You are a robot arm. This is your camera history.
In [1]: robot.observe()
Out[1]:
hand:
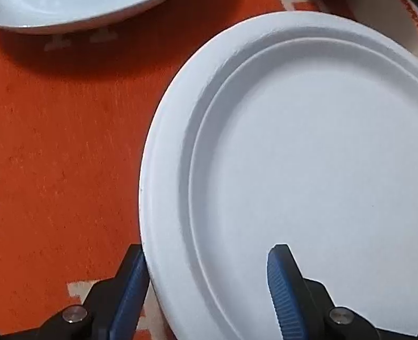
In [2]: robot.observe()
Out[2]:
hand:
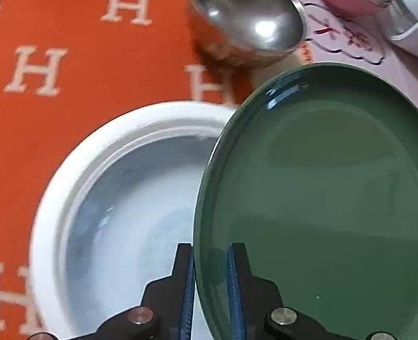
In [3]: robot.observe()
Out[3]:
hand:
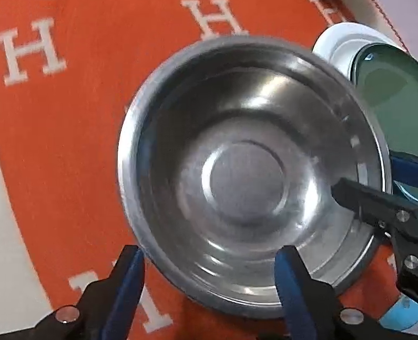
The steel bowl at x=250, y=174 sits 7.6 inches from the camera.
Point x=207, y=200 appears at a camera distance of 7.3 inches.
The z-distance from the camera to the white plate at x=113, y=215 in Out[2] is 7.9 inches.
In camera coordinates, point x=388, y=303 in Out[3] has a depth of 8.8 inches.
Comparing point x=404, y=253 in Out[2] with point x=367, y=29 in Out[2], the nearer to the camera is point x=404, y=253 in Out[2].
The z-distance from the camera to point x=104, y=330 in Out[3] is 2.8 inches.
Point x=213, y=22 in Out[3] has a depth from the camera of 9.5 inches.
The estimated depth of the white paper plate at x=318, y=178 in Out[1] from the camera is 6.2 inches.
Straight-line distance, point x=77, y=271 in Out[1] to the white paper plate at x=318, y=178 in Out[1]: 4.9 inches.
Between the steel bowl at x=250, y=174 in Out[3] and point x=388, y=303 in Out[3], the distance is 6.7 inches.
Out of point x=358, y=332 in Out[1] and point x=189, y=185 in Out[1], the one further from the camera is point x=189, y=185 in Out[1].
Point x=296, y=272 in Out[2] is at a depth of 5.6 inches.
